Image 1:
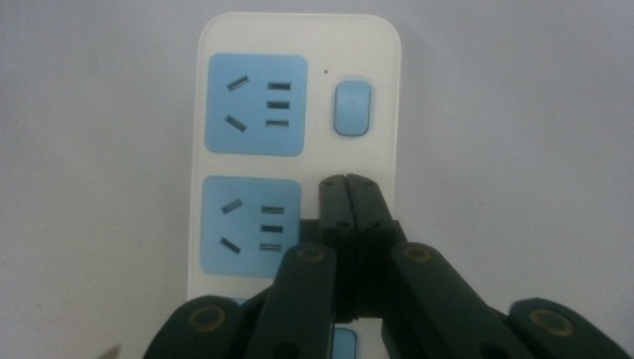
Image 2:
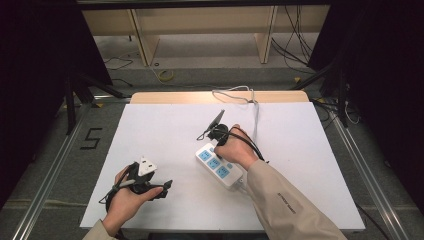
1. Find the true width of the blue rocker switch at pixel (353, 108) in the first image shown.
1.1 centimetres
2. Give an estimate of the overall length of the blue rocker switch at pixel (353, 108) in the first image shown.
1.8 centimetres
